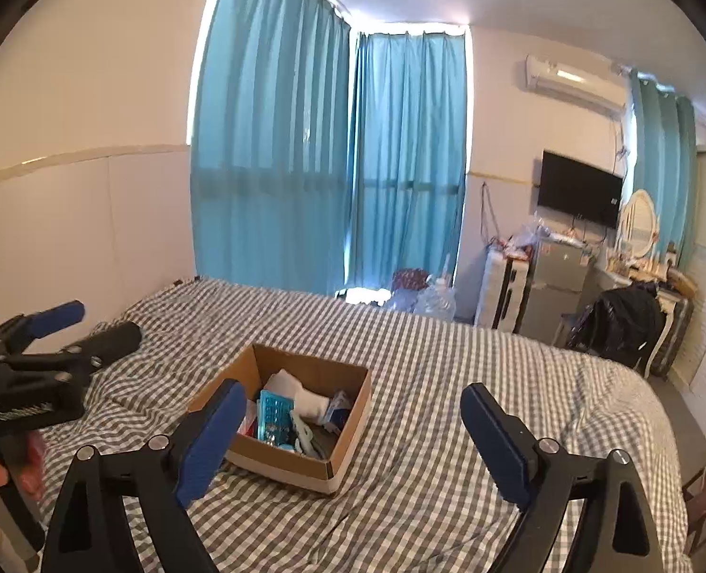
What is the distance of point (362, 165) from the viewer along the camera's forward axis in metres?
2.235

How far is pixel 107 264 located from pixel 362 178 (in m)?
2.004

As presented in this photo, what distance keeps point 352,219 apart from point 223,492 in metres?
2.249

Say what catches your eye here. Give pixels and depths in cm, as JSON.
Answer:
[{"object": "blue blister pack", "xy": [274, 416], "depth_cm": 38.8}, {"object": "box", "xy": [279, 463], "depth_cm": 29.6}]

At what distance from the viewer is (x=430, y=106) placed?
6.365ft

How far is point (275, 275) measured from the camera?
1.553 m

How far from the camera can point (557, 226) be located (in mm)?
1740

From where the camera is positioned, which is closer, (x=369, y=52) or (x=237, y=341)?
(x=237, y=341)

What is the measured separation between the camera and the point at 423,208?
2245mm

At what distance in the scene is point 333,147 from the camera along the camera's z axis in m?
1.908

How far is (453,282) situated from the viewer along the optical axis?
2.238m

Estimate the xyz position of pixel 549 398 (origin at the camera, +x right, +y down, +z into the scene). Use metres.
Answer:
(0.394, 0.217, 0.457)

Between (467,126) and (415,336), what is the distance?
1954 millimetres

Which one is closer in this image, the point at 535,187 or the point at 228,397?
the point at 228,397

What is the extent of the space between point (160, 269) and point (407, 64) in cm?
230.8

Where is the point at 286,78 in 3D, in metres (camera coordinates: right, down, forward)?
(-0.352, -1.110, 1.240)

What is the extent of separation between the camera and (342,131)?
1.981 metres

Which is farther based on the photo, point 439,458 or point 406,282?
point 406,282
